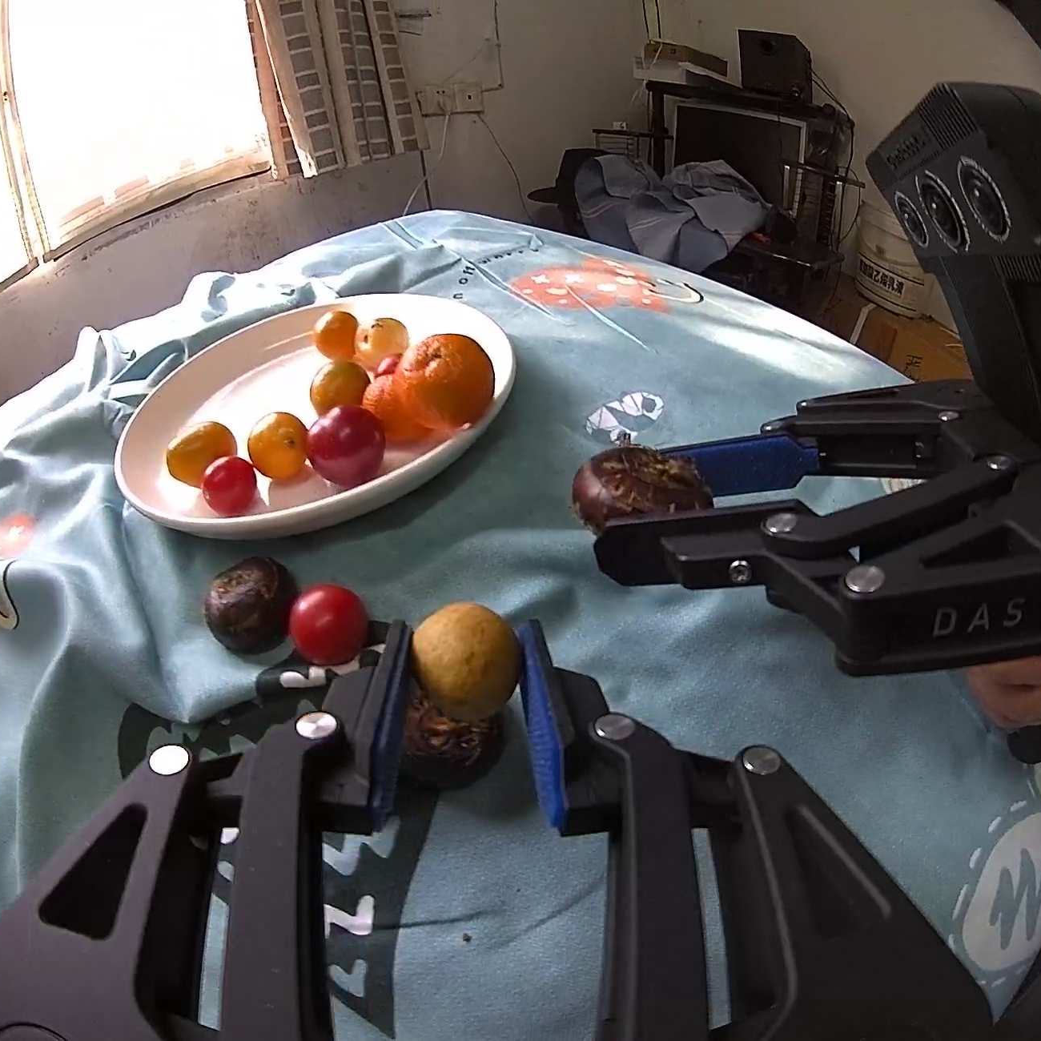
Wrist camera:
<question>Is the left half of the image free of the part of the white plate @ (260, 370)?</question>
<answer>no</answer>
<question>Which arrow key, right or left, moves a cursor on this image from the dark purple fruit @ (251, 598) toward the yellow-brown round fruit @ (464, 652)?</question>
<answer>right</answer>
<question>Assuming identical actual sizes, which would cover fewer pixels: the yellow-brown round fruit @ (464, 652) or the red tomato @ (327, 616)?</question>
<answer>the red tomato</answer>
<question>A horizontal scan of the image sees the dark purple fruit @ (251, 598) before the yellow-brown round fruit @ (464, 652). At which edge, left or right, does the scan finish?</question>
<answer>right</answer>
